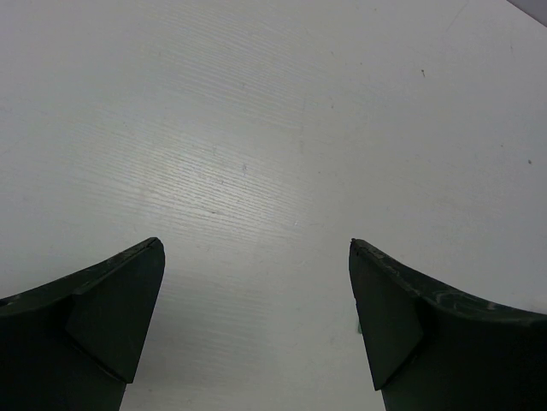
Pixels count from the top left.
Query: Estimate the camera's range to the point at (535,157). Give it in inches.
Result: Depth: 18in.
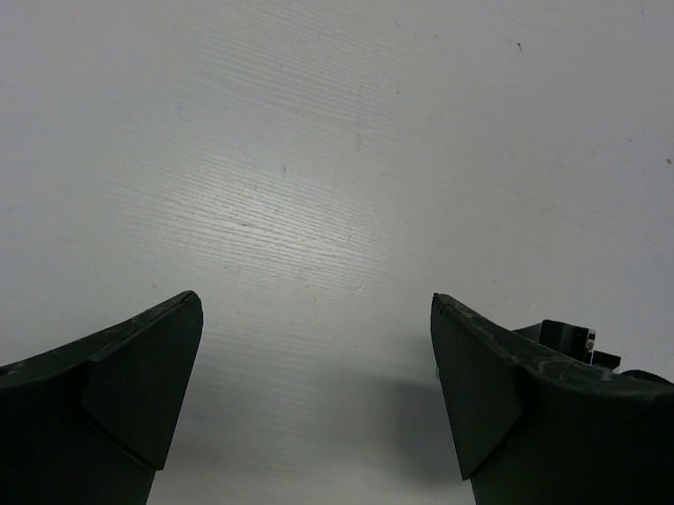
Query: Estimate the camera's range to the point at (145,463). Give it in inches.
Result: Depth: 4in.
